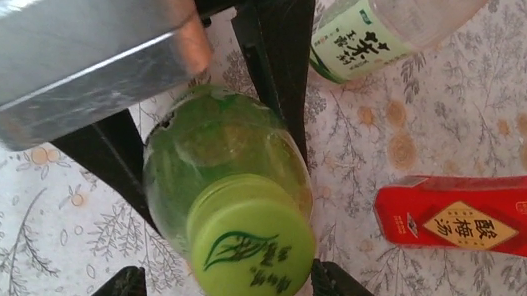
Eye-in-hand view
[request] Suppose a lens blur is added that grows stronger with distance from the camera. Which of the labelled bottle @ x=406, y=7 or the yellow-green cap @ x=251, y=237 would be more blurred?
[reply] the labelled bottle
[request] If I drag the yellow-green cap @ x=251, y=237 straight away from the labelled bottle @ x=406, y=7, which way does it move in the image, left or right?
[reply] left
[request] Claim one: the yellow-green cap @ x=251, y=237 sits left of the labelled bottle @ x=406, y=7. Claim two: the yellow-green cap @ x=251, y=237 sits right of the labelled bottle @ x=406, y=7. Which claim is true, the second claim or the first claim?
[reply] the first claim
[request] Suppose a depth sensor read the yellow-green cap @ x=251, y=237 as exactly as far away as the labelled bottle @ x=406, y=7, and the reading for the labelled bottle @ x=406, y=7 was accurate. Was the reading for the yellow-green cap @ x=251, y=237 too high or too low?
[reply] too high
